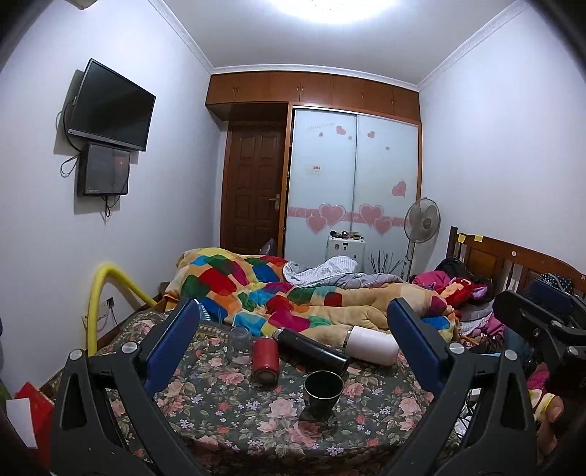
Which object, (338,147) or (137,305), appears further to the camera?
(338,147)

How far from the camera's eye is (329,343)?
2.353 feet

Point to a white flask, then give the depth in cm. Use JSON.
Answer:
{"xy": [372, 345], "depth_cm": 47.8}

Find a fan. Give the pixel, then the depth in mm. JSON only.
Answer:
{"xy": [421, 223], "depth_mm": 1817}

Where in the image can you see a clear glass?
(239, 341)

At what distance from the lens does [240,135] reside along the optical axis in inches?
114.02

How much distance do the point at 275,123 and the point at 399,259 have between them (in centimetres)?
238.8

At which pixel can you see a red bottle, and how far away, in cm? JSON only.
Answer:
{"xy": [265, 357], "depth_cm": 44.7}

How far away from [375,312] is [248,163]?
265.4cm

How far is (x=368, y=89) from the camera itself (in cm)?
211.0

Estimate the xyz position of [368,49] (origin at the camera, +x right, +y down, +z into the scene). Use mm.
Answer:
(739, -1829, 1547)

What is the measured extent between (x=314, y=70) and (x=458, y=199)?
6.709ft

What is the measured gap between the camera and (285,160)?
229.8cm

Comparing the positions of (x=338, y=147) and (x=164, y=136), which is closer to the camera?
(x=164, y=136)

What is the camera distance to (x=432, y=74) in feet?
5.28

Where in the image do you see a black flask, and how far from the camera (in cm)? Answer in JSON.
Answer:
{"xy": [312, 350], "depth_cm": 48.2}

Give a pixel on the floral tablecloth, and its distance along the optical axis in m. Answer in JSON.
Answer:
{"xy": [234, 413], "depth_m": 0.330}

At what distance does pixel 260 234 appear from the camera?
121.28 inches

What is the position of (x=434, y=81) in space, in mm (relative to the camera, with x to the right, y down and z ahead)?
(1532, -1668, 1636)

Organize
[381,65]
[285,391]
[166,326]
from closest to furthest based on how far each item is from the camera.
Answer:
[166,326] < [285,391] < [381,65]

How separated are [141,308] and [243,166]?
222.8 cm

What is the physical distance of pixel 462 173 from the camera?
4.744 ft

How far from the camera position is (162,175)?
169.0 centimetres
